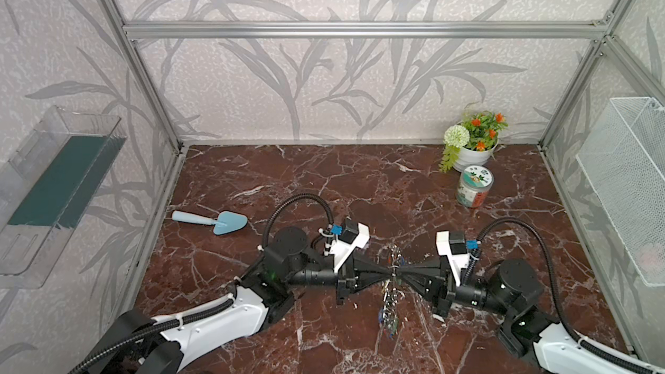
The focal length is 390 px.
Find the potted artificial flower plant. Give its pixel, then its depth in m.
(472, 141), 1.062 m
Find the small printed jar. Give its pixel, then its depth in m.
(475, 181), 1.035 m
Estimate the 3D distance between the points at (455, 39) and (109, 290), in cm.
107.3
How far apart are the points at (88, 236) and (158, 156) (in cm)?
38.3
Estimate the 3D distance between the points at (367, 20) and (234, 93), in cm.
44.0
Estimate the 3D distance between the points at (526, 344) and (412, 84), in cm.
74.9
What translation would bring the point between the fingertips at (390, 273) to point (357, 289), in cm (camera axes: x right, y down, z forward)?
-6.1, 2.7, -0.8
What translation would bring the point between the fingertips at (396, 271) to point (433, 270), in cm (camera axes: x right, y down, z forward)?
6.0, -0.9, -3.2
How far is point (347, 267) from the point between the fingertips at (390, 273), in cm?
9.1
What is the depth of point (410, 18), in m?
0.976
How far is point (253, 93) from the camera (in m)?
1.147
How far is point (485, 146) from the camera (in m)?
1.064
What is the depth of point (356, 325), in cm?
87.5
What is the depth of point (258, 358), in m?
0.828
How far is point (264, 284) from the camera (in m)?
0.660
